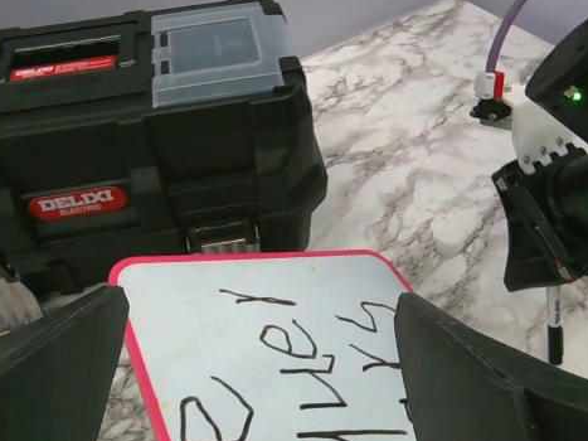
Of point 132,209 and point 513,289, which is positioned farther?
point 513,289

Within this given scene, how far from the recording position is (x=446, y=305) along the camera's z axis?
49.3 centimetres

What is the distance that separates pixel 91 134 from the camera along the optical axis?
14.54 inches

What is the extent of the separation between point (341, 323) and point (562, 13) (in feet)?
2.233

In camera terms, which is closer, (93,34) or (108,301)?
(108,301)

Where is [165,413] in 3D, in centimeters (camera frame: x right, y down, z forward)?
(-7.1, 10.7, 26.6)

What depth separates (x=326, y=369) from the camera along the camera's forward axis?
345 mm

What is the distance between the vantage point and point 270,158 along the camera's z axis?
40.1 cm

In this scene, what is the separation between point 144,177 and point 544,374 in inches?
13.76

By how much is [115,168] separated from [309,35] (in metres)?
0.487

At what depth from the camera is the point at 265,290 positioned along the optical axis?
0.382m

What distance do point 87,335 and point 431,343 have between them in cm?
8.6

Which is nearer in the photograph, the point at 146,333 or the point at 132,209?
the point at 146,333

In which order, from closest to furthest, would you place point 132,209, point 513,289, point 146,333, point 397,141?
point 146,333 < point 132,209 < point 513,289 < point 397,141

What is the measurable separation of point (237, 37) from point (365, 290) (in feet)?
0.815

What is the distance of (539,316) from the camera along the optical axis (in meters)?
0.482

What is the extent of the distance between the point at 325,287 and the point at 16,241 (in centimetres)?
26.1

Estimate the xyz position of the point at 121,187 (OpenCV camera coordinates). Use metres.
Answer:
(-0.141, -0.027, 0.400)

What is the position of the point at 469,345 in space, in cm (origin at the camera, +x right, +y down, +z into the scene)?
(3.7, 2.7, 10.4)

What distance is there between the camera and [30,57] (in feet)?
1.428

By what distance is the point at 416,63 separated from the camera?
766mm

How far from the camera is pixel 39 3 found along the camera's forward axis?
52.9cm

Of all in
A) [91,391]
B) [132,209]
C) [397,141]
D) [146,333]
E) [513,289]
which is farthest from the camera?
[397,141]
